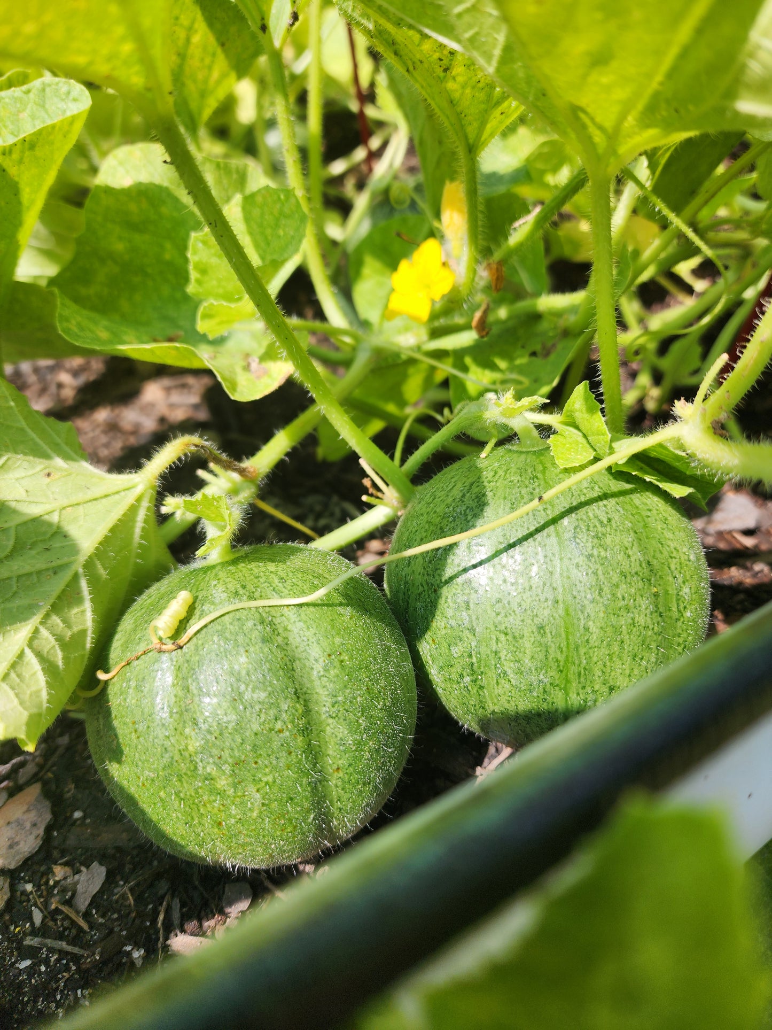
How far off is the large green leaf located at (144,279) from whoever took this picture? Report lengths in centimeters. 44 cm
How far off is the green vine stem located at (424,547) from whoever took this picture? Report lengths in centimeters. 33 cm
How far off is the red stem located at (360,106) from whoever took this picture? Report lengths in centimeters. 50 cm
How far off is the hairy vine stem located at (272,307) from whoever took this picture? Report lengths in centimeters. 32 cm
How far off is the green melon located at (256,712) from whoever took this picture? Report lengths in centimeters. 31 cm
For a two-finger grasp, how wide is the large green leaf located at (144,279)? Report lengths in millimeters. 129 mm
